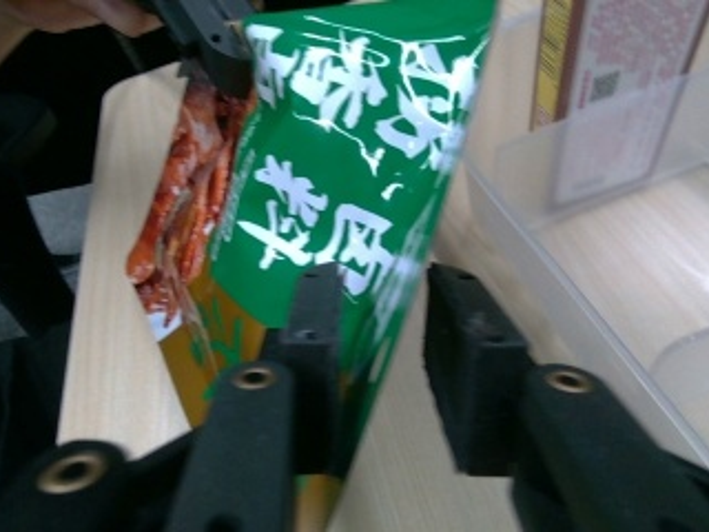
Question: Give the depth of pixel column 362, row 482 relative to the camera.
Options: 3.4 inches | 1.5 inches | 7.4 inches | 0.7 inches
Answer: 7.4 inches

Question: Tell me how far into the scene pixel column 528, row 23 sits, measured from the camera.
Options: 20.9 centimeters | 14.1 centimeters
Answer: 20.9 centimeters

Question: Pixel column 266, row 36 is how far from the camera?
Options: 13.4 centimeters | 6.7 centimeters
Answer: 13.4 centimeters

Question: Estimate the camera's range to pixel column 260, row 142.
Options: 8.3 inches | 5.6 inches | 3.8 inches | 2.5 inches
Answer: 5.6 inches

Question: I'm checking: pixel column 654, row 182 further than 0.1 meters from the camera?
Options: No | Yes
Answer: Yes

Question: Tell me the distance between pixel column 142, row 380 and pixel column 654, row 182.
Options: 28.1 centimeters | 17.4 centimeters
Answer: 28.1 centimeters

